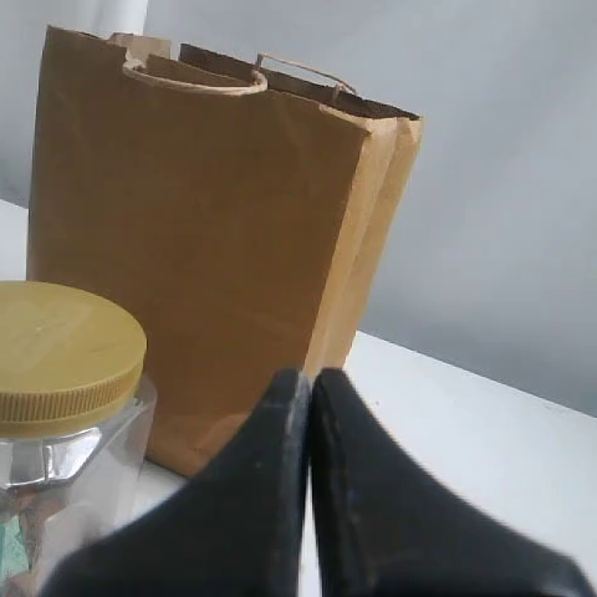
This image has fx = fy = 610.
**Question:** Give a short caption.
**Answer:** Robot gripper near household items on a table

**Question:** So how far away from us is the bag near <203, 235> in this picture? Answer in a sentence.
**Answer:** That's 36.9 cm.

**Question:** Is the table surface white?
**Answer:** Yes, it is white

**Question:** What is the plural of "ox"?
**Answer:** Oxen

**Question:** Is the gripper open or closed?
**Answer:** Closed, or very nearly

